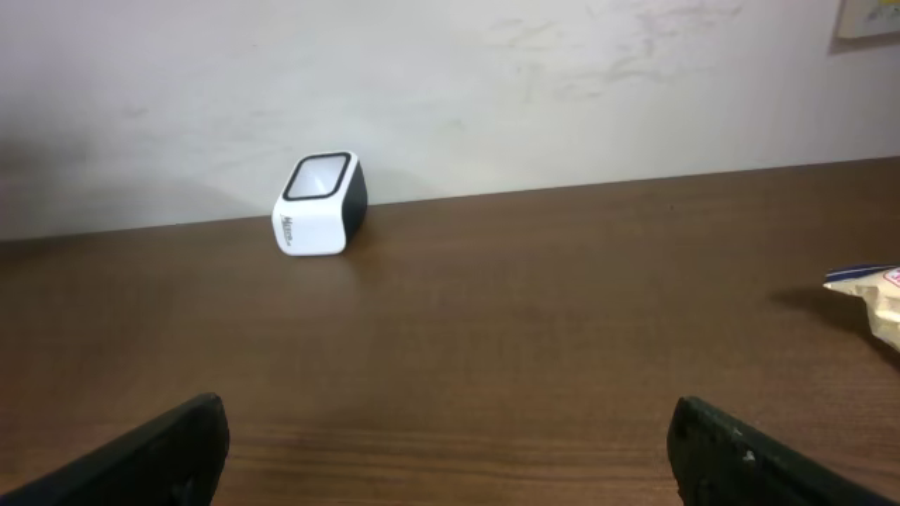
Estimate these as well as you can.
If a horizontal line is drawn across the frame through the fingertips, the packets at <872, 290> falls above it.
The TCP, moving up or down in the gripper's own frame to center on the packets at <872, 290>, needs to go 0.08 meters down.
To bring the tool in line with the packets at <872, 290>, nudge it right.
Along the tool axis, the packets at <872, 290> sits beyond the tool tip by 0.19 meters.
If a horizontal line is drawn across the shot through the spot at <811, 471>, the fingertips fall above it.
